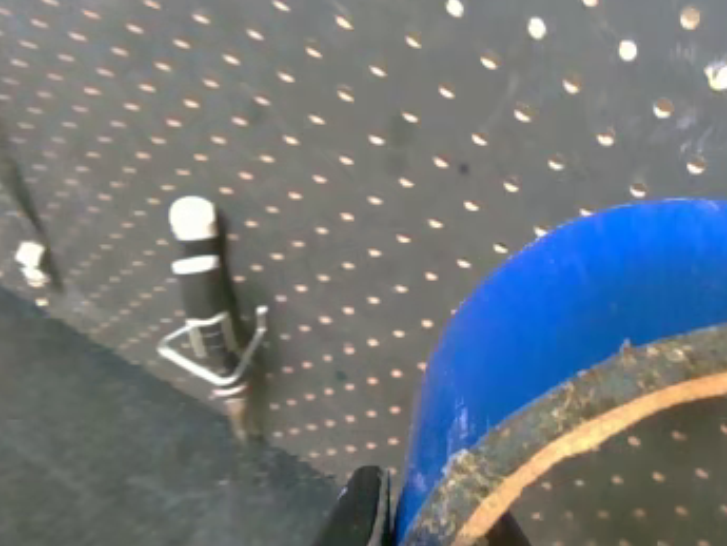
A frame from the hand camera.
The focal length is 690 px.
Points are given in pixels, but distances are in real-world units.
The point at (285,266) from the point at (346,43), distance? 0.119 meters
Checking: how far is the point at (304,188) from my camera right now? 0.281 meters
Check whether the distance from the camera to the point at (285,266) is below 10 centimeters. No
